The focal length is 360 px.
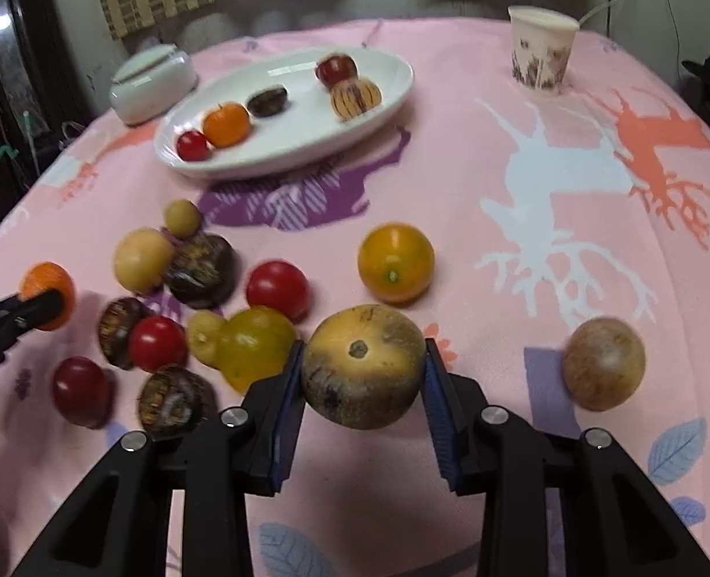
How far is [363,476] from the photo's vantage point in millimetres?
133

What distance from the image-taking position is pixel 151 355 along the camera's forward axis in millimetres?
159

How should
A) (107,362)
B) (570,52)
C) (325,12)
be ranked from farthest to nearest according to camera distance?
1. (325,12)
2. (570,52)
3. (107,362)

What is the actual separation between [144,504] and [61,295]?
18.8cm

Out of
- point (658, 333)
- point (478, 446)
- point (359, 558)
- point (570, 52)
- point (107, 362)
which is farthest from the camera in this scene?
point (570, 52)

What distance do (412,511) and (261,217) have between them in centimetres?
19.5

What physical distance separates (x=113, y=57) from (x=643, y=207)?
1.652 meters

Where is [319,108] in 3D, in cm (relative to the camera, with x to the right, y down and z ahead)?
(-3.5, -17.2, 30.9)

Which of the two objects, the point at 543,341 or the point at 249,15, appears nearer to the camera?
the point at 543,341

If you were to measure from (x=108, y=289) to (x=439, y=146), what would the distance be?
0.895 feet

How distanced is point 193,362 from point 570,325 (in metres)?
0.195

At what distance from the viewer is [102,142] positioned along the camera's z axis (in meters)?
0.394

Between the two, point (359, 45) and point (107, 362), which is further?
point (359, 45)

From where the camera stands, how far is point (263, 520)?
0.125m

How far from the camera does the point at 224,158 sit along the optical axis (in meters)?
0.280

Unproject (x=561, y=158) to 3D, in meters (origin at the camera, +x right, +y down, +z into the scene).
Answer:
(0.155, -0.095, 0.221)

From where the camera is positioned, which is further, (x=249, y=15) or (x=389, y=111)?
(x=249, y=15)

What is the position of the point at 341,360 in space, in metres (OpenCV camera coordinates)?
(-0.004, 0.021, 0.102)

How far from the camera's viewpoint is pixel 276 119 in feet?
1.017

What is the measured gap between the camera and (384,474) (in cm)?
13.2

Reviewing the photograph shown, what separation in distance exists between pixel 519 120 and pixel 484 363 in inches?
8.77

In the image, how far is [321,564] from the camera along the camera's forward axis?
0.368 feet

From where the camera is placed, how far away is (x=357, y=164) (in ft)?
0.819
